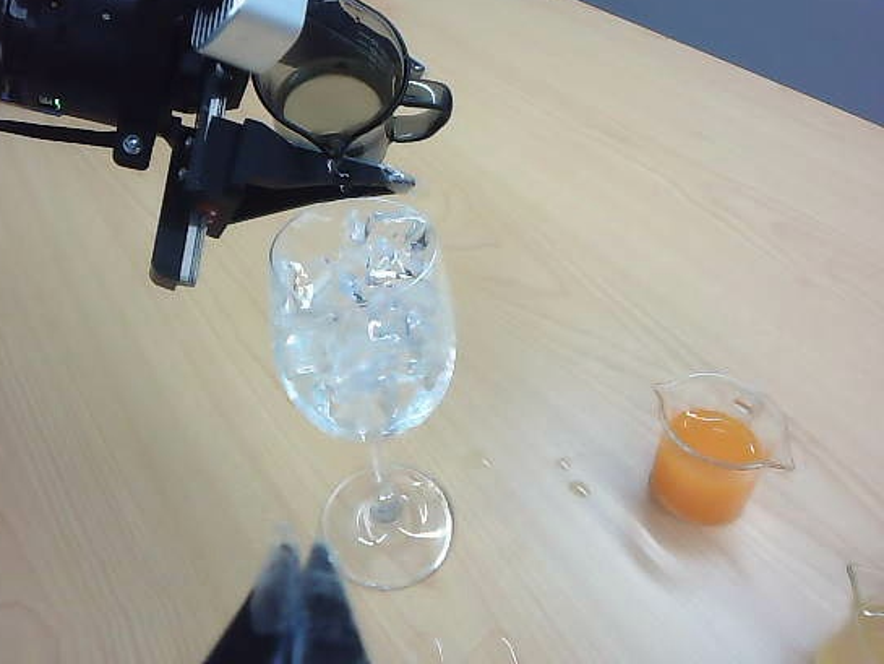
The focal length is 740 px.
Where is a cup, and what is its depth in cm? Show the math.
Pixel: (334, 91)
Opposite edges: (298, 141), (401, 38)
Span in pixels = √((401 − 298)² + (141 − 38)²) = 146 px
Physical span ≈ 5.9 cm
Distance from the camera = focal length × physical span ÷ span in pixels = 740 × 5.9 ÷ 146 = 29.9 cm
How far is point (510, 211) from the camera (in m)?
0.615
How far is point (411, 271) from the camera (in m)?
0.281
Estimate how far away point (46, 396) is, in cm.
50.0
